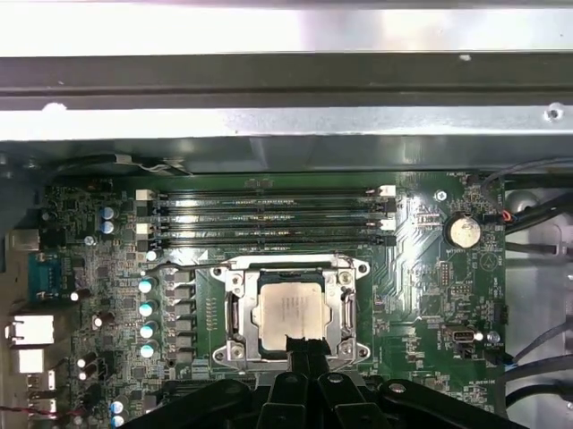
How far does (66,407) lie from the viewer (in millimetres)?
224

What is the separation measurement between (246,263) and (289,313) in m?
0.04

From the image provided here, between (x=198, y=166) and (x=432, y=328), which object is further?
(x=432, y=328)

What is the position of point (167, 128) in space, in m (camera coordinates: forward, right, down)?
(0.081, -0.027, -0.021)

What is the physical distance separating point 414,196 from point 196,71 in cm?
18.7

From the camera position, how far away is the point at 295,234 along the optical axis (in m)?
0.23

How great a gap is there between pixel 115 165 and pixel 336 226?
0.449 ft

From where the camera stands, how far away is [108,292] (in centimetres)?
23.1

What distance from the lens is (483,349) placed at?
0.775 ft

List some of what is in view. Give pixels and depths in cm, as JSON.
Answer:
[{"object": "motherboard socket", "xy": [235, 311], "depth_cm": 22.8}, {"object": "cpu", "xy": [292, 316], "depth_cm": 22.5}]

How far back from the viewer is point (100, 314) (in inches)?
8.85

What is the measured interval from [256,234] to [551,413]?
24.7 centimetres

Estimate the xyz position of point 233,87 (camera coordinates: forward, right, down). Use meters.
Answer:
(0.080, -0.012, -0.030)

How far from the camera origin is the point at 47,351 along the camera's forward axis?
20.6cm

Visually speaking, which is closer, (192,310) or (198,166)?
(198,166)

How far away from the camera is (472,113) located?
83 millimetres

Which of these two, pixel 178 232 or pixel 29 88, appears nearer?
pixel 29 88

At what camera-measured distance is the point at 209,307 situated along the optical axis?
0.23 metres
